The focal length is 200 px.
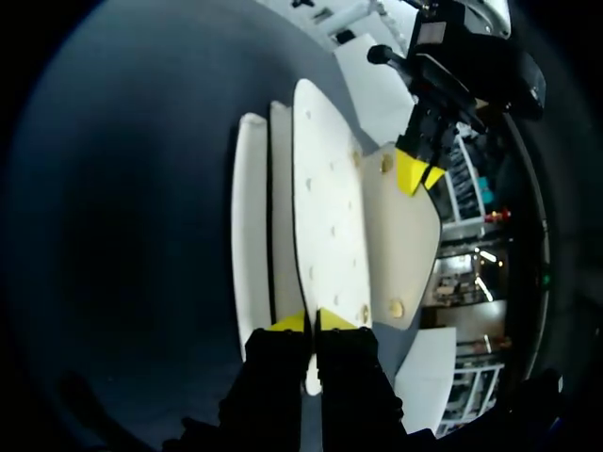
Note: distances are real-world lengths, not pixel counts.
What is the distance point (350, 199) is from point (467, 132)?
9.780 feet

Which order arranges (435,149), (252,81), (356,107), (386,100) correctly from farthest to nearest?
(356,107) → (386,100) → (252,81) → (435,149)

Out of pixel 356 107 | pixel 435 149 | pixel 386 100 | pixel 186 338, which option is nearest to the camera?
pixel 186 338

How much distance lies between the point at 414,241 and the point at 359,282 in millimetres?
62

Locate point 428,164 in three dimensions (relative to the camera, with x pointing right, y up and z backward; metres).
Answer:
(0.097, 0.058, -0.139)

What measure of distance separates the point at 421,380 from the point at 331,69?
2.564ft

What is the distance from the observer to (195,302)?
0.105m

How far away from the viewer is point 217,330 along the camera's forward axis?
0.112 m

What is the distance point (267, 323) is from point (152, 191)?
0.382ft

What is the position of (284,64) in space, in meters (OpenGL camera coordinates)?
(-0.042, 0.260, -0.222)

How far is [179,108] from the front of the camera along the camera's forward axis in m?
0.106

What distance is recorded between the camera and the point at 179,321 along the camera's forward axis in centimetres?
9.3

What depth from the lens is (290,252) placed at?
0.404 feet

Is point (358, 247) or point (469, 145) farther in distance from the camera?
point (469, 145)

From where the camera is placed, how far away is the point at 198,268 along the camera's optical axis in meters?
0.111

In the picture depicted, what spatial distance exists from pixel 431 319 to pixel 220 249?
16.017ft

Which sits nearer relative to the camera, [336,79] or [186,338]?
[186,338]

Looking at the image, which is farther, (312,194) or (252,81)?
(252,81)

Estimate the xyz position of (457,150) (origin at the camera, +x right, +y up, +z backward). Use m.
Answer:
(1.917, 1.112, -1.945)

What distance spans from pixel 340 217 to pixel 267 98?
162 mm

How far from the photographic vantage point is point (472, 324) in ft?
9.442

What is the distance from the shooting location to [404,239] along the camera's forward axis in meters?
0.172

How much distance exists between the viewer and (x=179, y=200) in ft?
0.351
